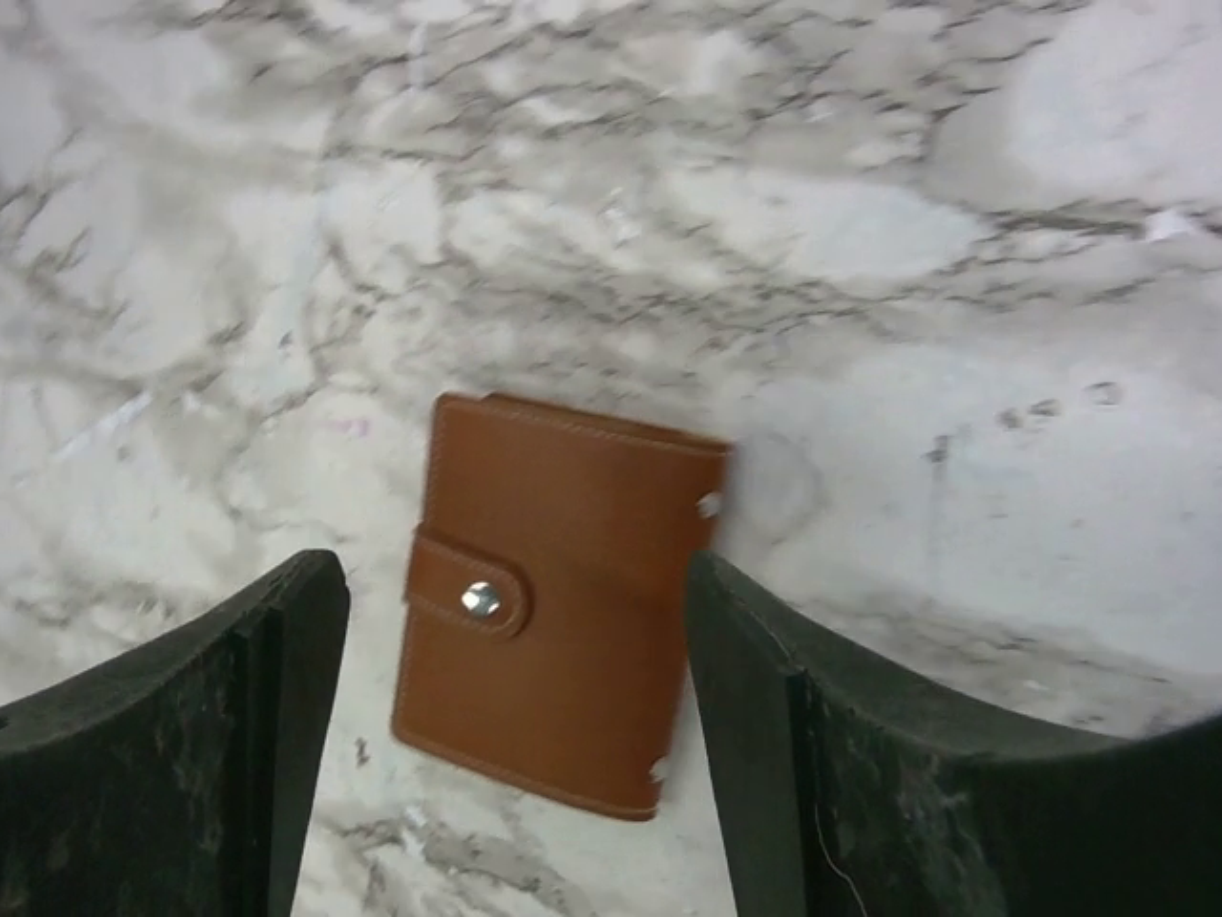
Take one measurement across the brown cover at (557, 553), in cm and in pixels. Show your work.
Real size ≈ 10.4 cm
Opposite edges: (510, 783), (586, 413)
Size in the image = √((586 - 510)² + (783 - 413)²) = 378 px
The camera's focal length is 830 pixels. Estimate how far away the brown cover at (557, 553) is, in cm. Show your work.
Depth = focal length · real size / size in the image = 830 · 10.4 / 378 = 22.8 cm
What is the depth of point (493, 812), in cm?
25.3
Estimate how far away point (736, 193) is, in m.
0.209
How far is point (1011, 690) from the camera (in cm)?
19.5
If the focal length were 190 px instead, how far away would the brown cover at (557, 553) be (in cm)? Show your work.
Depth = focal length · real size / size in the image = 190 · 10.4 / 378 = 5.2 cm
